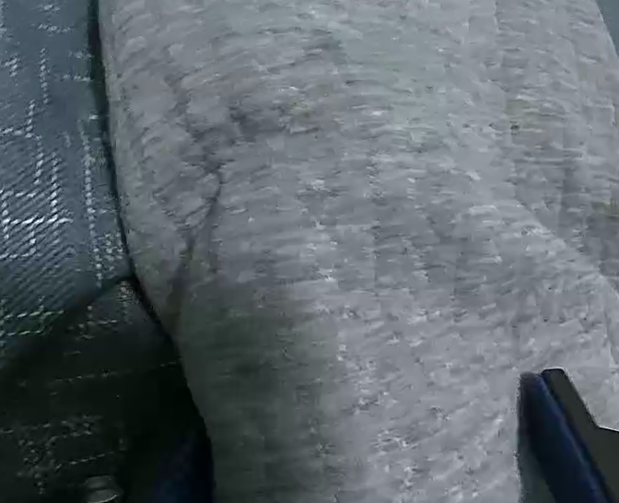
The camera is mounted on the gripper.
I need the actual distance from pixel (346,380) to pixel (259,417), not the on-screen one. About 0.014 m, straight-line.
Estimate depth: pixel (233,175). It's roughly 0.095 m from the lens.
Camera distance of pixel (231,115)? That's 0.096 m.
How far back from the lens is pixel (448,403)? Somewhere near 0.091 m.
